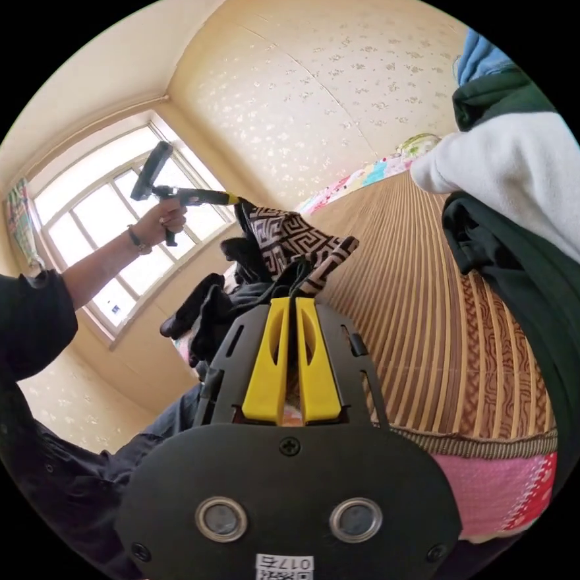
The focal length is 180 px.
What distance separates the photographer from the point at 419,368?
0.107 metres

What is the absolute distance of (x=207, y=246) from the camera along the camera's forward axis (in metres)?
1.662

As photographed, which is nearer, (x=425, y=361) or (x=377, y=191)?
(x=425, y=361)

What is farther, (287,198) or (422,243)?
(287,198)

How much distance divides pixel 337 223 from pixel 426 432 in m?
0.542

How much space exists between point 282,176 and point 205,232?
40.63 inches

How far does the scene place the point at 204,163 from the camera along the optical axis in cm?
171.0

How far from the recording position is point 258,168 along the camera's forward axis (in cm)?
179.5

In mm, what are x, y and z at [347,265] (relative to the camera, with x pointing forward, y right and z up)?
(303, 98, 42)

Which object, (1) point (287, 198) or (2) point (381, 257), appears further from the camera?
(1) point (287, 198)

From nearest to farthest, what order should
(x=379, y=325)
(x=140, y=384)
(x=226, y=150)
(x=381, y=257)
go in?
(x=379, y=325), (x=381, y=257), (x=140, y=384), (x=226, y=150)

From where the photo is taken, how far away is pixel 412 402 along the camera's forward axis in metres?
0.092

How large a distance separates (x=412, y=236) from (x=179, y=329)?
2.742 ft

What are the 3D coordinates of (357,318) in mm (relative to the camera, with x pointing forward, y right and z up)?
(192, 74, -31)

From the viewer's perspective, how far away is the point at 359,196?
2.050ft

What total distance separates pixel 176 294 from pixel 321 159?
1.745 meters

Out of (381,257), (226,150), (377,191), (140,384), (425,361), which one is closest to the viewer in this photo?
(425,361)

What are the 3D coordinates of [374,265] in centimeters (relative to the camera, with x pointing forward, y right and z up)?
(24.9, 12.2, 3.7)

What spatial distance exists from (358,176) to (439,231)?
109.5cm

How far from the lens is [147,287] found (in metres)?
1.452

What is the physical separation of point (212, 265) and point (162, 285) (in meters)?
0.502

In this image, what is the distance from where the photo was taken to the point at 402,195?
1.283 feet

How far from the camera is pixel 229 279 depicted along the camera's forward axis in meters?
1.022
